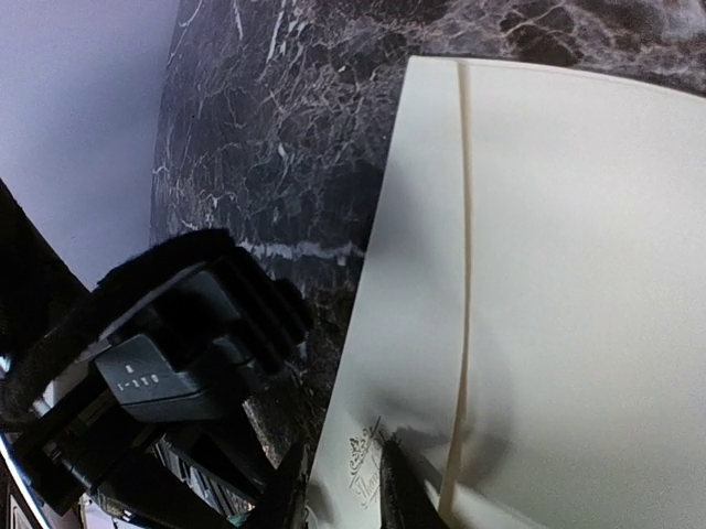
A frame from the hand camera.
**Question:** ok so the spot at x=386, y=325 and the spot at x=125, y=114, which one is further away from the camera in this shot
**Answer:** the spot at x=125, y=114

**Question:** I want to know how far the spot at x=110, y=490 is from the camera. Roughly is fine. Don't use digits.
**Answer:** three inches

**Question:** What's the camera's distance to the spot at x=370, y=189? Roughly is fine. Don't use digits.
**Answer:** four inches

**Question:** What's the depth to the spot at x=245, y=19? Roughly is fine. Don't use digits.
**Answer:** seven inches

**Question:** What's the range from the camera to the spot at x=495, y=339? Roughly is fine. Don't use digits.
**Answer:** three inches

